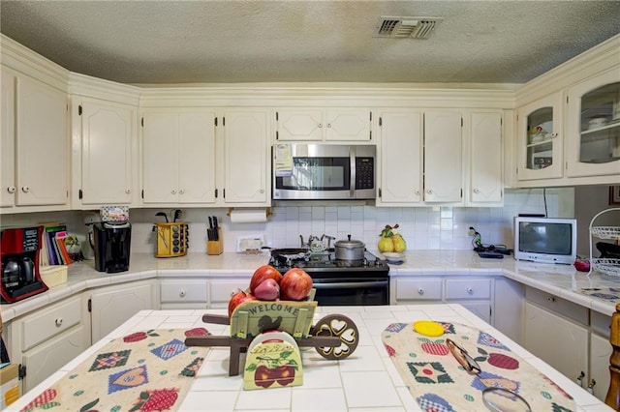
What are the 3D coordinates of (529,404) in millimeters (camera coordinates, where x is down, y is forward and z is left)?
(474, 653, -523)

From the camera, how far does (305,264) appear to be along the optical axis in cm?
198

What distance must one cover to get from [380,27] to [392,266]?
1.60 m

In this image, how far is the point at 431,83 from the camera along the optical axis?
2555 millimetres

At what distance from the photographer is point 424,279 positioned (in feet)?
6.54

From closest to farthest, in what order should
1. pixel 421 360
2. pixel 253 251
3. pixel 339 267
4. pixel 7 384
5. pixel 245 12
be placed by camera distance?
pixel 421 360
pixel 7 384
pixel 245 12
pixel 339 267
pixel 253 251

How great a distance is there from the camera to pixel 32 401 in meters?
0.65

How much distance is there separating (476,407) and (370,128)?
1.98 metres

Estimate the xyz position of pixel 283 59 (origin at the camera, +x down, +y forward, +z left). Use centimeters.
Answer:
(-113, 210, 20)

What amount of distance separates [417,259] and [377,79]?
1.62 metres

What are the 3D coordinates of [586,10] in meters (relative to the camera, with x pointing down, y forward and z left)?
(-1.12, 1.56, -1.58)

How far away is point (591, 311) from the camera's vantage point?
1.41 metres

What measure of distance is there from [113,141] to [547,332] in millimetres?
3247

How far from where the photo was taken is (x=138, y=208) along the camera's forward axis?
7.95 ft

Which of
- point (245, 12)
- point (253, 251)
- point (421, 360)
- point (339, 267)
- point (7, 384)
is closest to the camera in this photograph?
point (421, 360)

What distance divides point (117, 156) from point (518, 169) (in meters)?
3.21

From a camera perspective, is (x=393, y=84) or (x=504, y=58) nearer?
(x=504, y=58)

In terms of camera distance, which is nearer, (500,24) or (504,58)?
(500,24)

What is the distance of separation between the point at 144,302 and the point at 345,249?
1.48 m

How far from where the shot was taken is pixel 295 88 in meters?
2.23

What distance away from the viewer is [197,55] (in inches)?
80.9

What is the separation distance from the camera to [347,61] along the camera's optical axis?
2133mm

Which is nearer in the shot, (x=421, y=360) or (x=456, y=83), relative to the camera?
(x=421, y=360)
